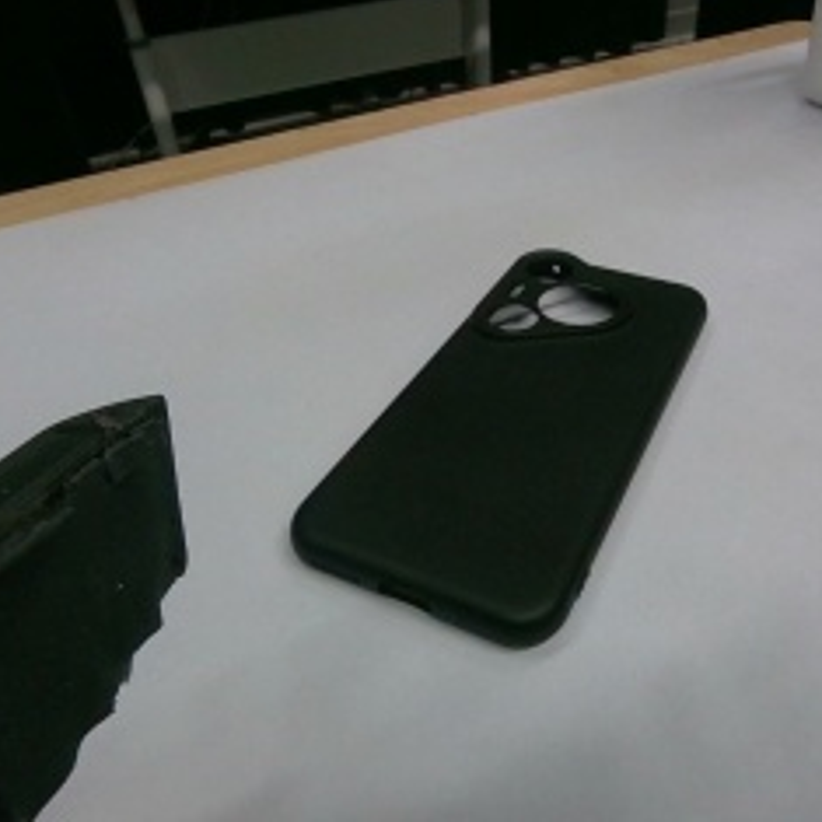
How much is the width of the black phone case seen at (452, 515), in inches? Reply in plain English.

In reality, the black phone case seen at (452, 515) is 3.0 inches wide.

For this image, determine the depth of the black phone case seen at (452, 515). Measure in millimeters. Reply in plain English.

The distance between the lens and the black phone case seen at (452, 515) is 199 millimeters.

